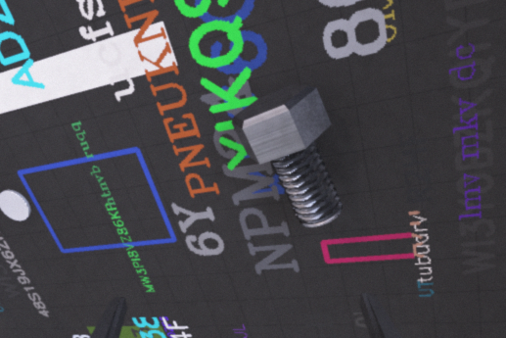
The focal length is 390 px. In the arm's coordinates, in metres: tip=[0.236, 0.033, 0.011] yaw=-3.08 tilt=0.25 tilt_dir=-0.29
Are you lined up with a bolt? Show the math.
Bolt: pixel (286, 133)
Going straight down, the gripper lands at: (280, 171)
Offset right in the picture ~ 0.006 m
Offset up in the picture ~ 0.031 m
Picture right, in the arm's axes = (cos(yaw), sin(yaw)) = (cos(-3.08), sin(-3.08)) = (-0.998, -0.062)
Picture up, in the arm's axes = (-sin(yaw), cos(yaw)) = (0.062, -0.998)
Move = offset right * picture right + offset up * picture up = 0.006 * (-0.998, -0.062) + 0.031 * (0.062, -0.998) = (-0.004, -0.031) m
New position = tip + move = (0.236, 0.033) + (-0.004, -0.031) = (0.232, 0.002) m
Distance to move = sqrt((-0.004)**2 + (-0.031)**2) = 0.031 m
Lined up (within 0.02 m)? 0.031 >= 0.02, so no
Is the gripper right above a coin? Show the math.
Coin: pixel (14, 205)
Going straight down, the gripper lands at: (280, 171)
Offset right in the picture ~ -0.156 m
Offset up in the picture ~ -0.036 m
Picture right, in the arm's axes = (cos(yaw), sin(yaw)) = (cos(-3.08), sin(-3.08)) = (-0.998, -0.062)
Picture up, in the arm's axes = (-sin(yaw), cos(yaw)) = (0.062, -0.998)
Move = offset right * picture right + offset up * picture up = -0.156 * (-0.998, -0.062) + (-0.036) * (0.062, -0.998) = (0.153, 0.046) m
New position = tip + move = (0.236, 0.033) + (0.153, 0.046) = (0.389, 0.079) m
Distance to move = sqrt(0.153**2 + 0.046**2) = 0.160 m
Lined up (within 0.02 m)? 0.160 >= 0.02, so no
